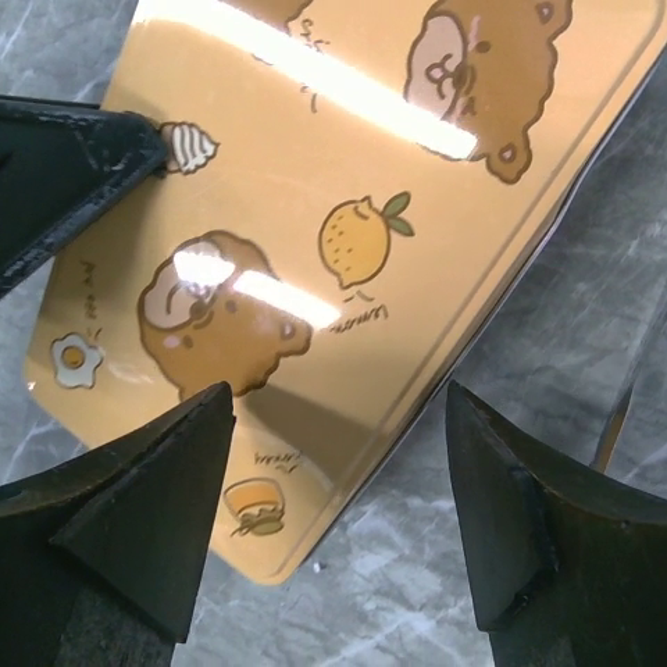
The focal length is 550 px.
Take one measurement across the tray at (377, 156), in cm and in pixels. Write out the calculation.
Real size ≈ 11.6 cm
Opposite edges: (122, 50), (490, 309)
Size in the image = √((490 - 122)² + (309 - 50)²) = 450 px
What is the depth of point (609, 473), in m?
0.172
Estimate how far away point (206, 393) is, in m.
0.135
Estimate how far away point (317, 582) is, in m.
0.227
